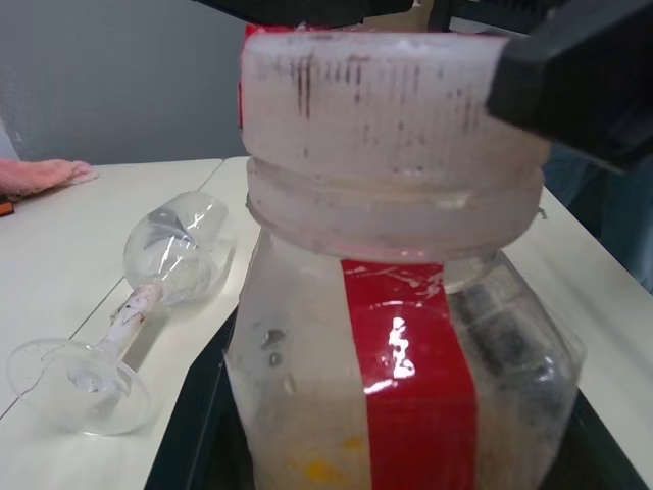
Find the depth of the spot at (x=606, y=265).
[a] 306 mm
[b] 2544 mm
[c] 1256 mm
[d] 620 mm
[a] 306 mm
depth of the spot at (x=92, y=390)
[a] 224 mm
[b] 678 mm
[c] 128 mm
[d] 389 mm
[a] 224 mm
What's the camera depth reading for the spot at (x=531, y=258)?
[a] 322 mm
[b] 188 mm
[a] 322 mm
Give me the depth of the spot at (x=184, y=301).
[a] 644 mm
[b] 443 mm
[c] 305 mm
[c] 305 mm
Please estimate how far the spot at (x=76, y=450) lies from the spot at (x=531, y=258).
[a] 328 mm
[b] 171 mm
[c] 627 mm
[d] 1199 mm
[a] 328 mm
How much distance separates the camera from the spot at (x=106, y=172)?
[a] 1325 mm
[b] 618 mm
[b] 618 mm
Say the depth of the spot at (x=128, y=359).
[a] 514 mm
[b] 129 mm
[c] 257 mm
[c] 257 mm
Depth reading at the spot at (x=76, y=450)?
[a] 119 mm
[b] 206 mm
[b] 206 mm
